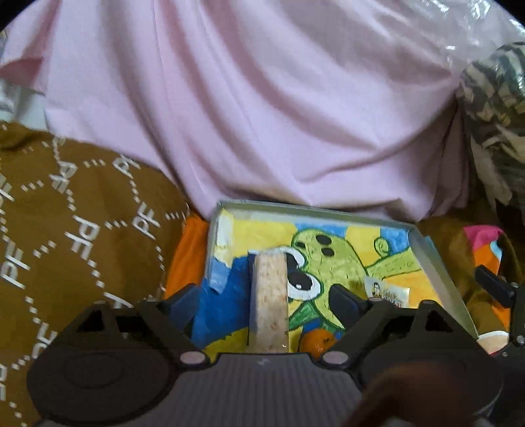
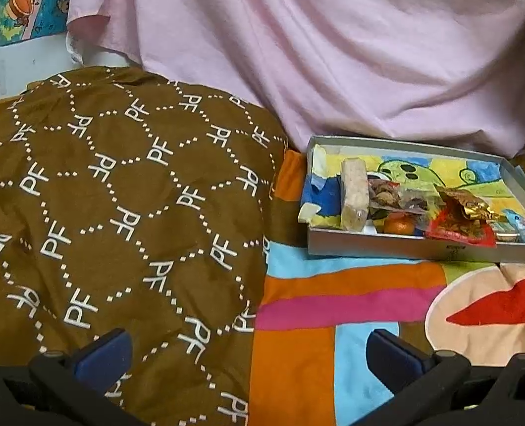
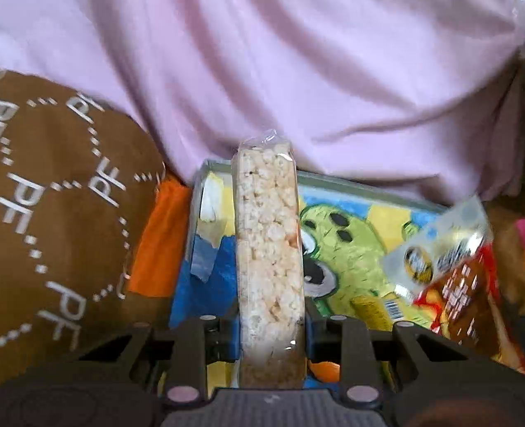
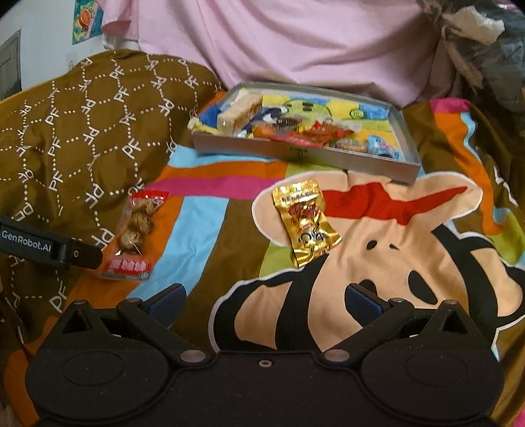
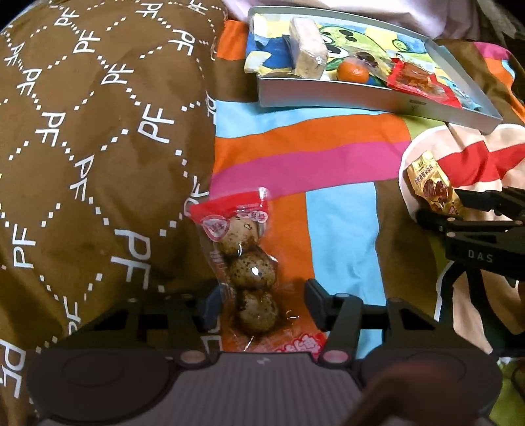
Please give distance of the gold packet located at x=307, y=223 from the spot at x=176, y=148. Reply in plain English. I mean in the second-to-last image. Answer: The actual distance between the gold packet located at x=307, y=223 and the spot at x=176, y=148 is close to 10.2 inches.
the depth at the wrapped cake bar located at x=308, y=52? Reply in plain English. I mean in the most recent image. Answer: Measured from the camera, the wrapped cake bar located at x=308, y=52 is 6.8 inches away.
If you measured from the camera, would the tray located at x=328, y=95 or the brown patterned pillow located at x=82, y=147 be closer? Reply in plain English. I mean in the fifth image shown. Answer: Of the tray located at x=328, y=95 and the brown patterned pillow located at x=82, y=147, nearest the camera position is the brown patterned pillow.
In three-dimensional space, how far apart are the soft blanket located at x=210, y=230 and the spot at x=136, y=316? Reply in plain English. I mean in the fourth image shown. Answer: The real-world distance between the soft blanket located at x=210, y=230 and the spot at x=136, y=316 is approximately 8.7 inches.
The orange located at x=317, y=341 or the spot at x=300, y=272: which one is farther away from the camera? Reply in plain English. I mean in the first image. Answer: When the orange located at x=317, y=341 and the spot at x=300, y=272 are compared by camera distance, the farther is the spot at x=300, y=272.
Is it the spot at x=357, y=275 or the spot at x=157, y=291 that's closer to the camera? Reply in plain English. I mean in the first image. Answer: Between the spot at x=357, y=275 and the spot at x=157, y=291, the one closer to the camera is the spot at x=157, y=291.
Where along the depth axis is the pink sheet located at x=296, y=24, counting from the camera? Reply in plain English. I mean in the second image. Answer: Judging by eye, the pink sheet located at x=296, y=24 is 20.9 inches from the camera.
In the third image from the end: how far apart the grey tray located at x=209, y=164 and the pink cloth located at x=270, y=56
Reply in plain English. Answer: The straight-line distance between the grey tray located at x=209, y=164 and the pink cloth located at x=270, y=56 is 5.1 inches.
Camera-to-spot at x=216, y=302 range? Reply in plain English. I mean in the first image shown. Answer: Relative to the camera, the spot at x=216, y=302 sits at a depth of 9.1 inches.
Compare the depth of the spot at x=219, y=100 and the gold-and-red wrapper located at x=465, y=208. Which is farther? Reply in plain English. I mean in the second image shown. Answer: Ranking the spot at x=219, y=100 and the gold-and-red wrapper located at x=465, y=208 by depth, the farther comes out as the spot at x=219, y=100.
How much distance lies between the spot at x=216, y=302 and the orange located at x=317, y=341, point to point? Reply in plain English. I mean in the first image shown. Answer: The real-world distance between the spot at x=216, y=302 and the orange located at x=317, y=341 is approximately 4.1 inches.
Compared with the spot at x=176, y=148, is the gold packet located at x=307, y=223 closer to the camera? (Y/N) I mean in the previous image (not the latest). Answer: Y.
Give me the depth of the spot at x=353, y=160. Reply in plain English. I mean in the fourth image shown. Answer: The spot at x=353, y=160 sits 12.4 inches from the camera.
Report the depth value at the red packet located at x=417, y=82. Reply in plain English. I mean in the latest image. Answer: The distance from the camera to the red packet located at x=417, y=82 is 7.8 inches.
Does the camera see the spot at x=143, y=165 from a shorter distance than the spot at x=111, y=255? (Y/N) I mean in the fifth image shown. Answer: N.
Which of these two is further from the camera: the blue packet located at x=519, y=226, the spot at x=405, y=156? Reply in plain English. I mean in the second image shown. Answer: Seen from the camera, of the blue packet located at x=519, y=226 and the spot at x=405, y=156 the further one is the spot at x=405, y=156.
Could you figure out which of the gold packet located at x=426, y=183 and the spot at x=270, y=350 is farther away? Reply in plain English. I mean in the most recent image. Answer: When the gold packet located at x=426, y=183 and the spot at x=270, y=350 are compared by camera distance, the farther is the gold packet located at x=426, y=183.
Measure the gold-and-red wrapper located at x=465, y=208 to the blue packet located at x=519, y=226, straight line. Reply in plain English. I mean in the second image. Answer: The blue packet located at x=519, y=226 lies at a distance from the gold-and-red wrapper located at x=465, y=208 of about 3.9 inches.
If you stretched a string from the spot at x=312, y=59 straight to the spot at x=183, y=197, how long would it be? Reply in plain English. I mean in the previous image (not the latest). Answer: The distance from the spot at x=312, y=59 to the spot at x=183, y=197 is 16.2 inches.
